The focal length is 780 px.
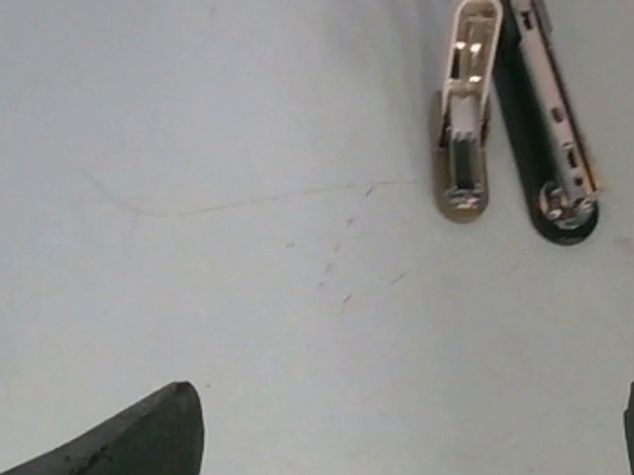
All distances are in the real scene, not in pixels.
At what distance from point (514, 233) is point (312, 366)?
0.407 ft

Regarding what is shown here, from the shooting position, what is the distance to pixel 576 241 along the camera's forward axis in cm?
39.2

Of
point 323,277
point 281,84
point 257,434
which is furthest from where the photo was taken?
point 281,84

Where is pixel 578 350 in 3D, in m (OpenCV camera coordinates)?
(0.132, 0.057, 0.378)

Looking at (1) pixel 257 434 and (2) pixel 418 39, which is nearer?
(1) pixel 257 434

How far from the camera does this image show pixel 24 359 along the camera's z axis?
36.7 cm

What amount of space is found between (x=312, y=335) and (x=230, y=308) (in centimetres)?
4.1

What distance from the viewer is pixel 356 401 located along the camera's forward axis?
1.202ft

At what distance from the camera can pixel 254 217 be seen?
1.288 ft

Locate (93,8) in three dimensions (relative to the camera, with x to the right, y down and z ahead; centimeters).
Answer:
(-11.0, -11.5, 42.3)

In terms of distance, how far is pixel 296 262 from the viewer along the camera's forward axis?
0.386m

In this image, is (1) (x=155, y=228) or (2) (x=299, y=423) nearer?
(2) (x=299, y=423)

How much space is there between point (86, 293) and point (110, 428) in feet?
0.881

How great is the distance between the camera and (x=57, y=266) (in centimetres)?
38.1

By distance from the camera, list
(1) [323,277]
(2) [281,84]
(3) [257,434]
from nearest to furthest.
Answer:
(3) [257,434] < (1) [323,277] < (2) [281,84]

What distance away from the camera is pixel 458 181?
38.6cm

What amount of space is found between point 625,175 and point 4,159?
1.026ft

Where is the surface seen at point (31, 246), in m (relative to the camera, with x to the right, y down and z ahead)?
(-0.130, 0.005, 0.383)

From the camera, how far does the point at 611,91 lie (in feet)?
1.393

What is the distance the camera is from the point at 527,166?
40.0cm

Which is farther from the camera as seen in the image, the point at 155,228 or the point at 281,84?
the point at 281,84

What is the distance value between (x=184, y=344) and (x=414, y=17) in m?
0.213
